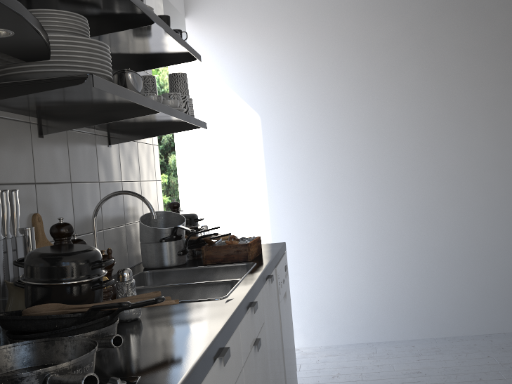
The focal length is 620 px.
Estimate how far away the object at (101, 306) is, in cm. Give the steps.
Opposite edges: (22, 313), (177, 300)
Physical span: about 33.9 cm
Apparent span = sqrt((177 - 22)^2 + (313 - 300)^2) = 156 px
Depth = focal length * physical span / apparent span = 620 * 33.9 / 156 = 134.7 cm
